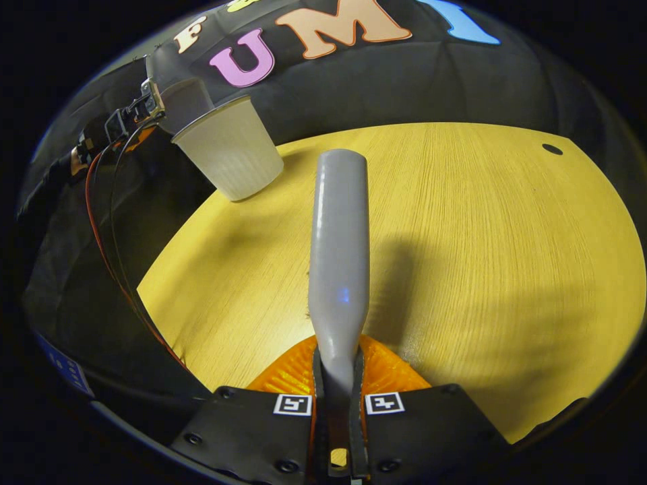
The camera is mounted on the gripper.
The actual distance between the surface at column 471, row 310 and the broom at column 338, row 256 is close to 11.8 cm.
The actual distance between the surface at column 343, row 208 and the surface at column 466, row 384 is close to 15.5 cm.
The actual distance between the surface at column 465, row 379 and the surface at column 445, row 376 is close to 1.6 cm.
The actual distance between the surface at column 483, row 365 and the surface at column 466, row 249 is close to 11.3 cm.
The range from the camera to the surface at column 466, row 249 is 16.9 cm.
From the lens, the surface at column 471, row 310 is about 13.4 cm away.
